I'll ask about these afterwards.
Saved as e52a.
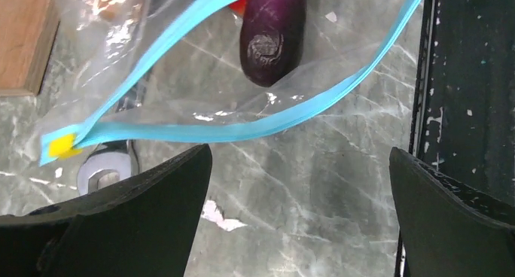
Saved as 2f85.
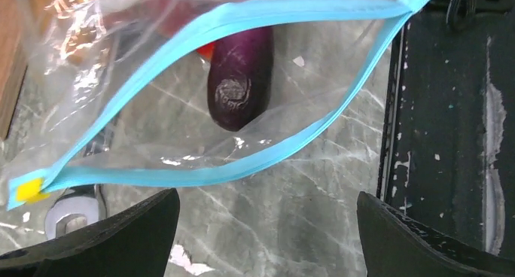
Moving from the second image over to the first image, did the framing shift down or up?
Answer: down
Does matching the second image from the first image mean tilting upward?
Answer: yes
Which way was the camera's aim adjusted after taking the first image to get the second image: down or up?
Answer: up
